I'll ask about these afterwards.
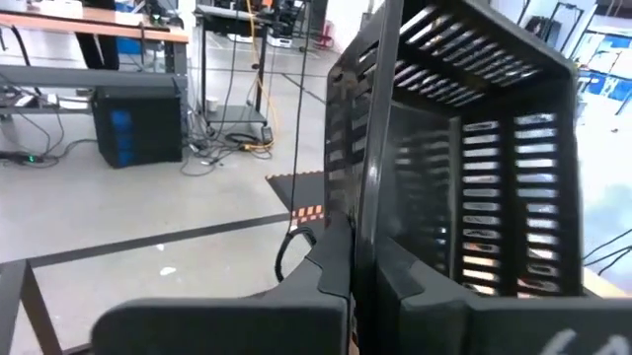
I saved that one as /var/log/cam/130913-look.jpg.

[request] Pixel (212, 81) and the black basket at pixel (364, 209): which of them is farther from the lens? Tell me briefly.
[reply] The more distant is pixel (212, 81).
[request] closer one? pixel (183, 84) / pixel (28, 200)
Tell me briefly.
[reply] Pixel (28, 200), I think.
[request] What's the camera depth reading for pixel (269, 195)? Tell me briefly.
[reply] About 2.39 metres from the camera.
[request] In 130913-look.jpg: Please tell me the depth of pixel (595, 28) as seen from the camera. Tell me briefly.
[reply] The depth is 3.87 metres.
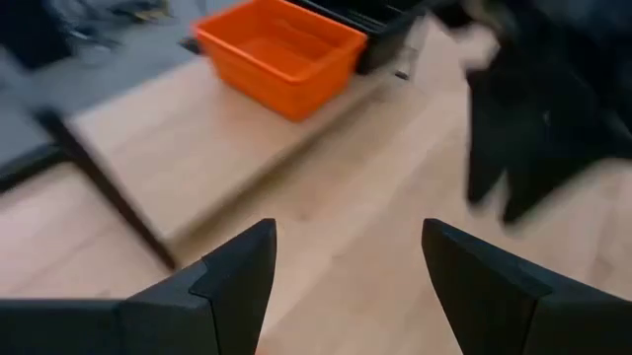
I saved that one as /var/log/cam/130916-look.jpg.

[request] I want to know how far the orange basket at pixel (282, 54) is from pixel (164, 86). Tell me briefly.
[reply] 0.15 metres
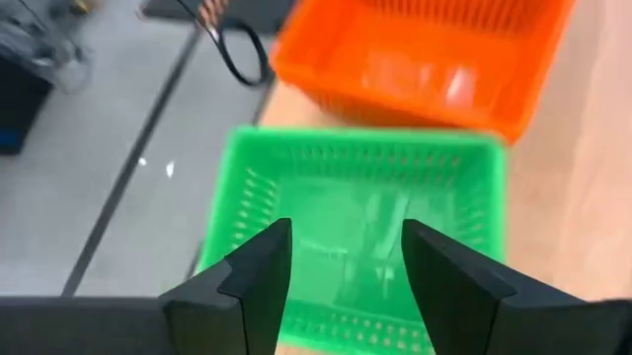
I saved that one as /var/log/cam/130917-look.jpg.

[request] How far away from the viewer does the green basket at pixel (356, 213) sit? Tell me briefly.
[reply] It's roughly 0.23 metres from the lens.
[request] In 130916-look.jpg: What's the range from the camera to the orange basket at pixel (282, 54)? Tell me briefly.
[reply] Around 0.41 metres.
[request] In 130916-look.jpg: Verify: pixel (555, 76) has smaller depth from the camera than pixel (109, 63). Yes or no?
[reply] Yes
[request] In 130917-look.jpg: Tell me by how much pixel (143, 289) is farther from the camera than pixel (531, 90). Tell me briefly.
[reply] 1.22 metres farther.
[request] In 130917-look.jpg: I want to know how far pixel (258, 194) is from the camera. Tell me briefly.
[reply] Somewhere near 0.22 metres.
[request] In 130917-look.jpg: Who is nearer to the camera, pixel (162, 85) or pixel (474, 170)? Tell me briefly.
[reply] Pixel (474, 170) sits closer.
